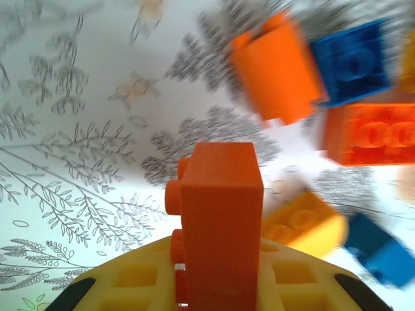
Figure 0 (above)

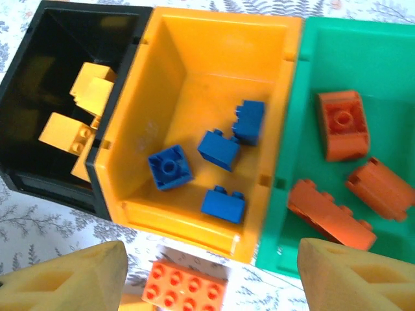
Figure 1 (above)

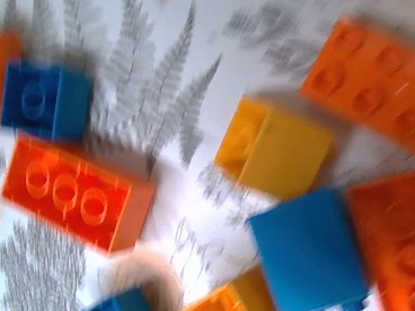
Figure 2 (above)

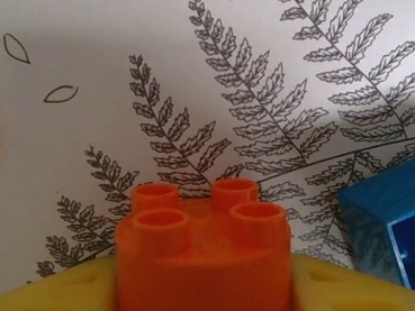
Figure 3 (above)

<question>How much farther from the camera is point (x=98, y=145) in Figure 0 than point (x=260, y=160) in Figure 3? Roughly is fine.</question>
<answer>0.04 m.</answer>
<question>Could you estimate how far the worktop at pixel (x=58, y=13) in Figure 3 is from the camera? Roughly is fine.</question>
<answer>0.08 m.</answer>
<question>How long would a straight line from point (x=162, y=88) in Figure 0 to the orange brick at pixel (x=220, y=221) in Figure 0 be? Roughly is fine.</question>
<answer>0.09 m.</answer>
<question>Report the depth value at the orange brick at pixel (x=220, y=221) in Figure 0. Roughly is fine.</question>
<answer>0.06 m.</answer>
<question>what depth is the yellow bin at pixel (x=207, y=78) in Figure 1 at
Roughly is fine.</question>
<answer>0.27 m.</answer>
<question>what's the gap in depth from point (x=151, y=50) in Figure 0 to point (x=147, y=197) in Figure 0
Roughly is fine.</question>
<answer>0.02 m.</answer>
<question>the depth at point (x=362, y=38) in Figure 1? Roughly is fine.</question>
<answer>0.17 m.</answer>
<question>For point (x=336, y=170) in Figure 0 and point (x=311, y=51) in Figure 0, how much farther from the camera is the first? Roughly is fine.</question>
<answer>0.03 m.</answer>
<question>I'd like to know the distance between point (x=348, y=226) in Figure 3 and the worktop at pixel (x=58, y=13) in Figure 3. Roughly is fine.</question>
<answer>0.08 m.</answer>
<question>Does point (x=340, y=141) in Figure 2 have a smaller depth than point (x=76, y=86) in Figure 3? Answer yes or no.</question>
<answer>No.</answer>
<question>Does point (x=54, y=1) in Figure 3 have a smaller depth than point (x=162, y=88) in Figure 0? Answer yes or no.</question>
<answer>Yes.</answer>
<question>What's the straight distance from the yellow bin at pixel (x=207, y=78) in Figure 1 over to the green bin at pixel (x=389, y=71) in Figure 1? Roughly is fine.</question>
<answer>0.16 m.</answer>
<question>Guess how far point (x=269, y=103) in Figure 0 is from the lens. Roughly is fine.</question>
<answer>0.11 m.</answer>
